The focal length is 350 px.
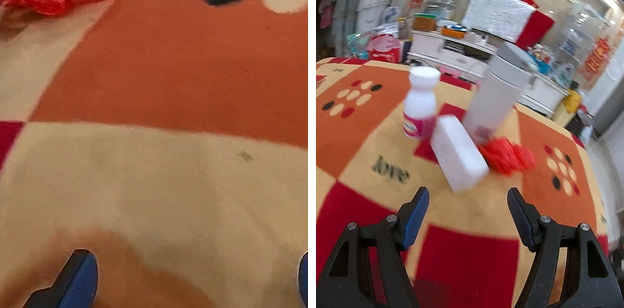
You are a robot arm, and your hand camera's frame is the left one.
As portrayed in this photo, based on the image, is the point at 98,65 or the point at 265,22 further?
the point at 98,65

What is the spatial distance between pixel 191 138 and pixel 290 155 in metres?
0.04

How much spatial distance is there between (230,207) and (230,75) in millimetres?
71

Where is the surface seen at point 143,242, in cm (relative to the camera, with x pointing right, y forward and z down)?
(-0.5, 14.0, 3.6)

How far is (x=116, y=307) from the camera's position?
0.13 metres

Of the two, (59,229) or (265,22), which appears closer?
(59,229)

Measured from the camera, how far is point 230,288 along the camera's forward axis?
0.12 meters

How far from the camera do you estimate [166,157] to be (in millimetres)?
157

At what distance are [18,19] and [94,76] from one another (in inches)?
5.49

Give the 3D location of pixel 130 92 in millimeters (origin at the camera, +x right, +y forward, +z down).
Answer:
(-13, 187, -33)

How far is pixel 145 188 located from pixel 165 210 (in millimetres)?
14

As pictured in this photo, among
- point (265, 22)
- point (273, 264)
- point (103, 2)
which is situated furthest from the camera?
point (103, 2)

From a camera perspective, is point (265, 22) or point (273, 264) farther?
point (265, 22)

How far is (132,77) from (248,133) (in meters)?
0.08

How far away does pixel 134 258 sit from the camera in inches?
5.43

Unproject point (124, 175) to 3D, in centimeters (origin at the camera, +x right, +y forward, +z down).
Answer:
(-1.3, 15.9, 1.0)

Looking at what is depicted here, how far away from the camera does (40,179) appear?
0.17 meters

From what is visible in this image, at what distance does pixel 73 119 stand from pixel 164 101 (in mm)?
52

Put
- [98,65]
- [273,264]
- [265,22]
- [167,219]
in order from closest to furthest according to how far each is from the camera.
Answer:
[273,264] → [167,219] → [265,22] → [98,65]

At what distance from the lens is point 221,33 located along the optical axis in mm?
191

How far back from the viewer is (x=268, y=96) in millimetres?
159

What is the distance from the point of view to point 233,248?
12.8 centimetres

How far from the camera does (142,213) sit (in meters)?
0.15
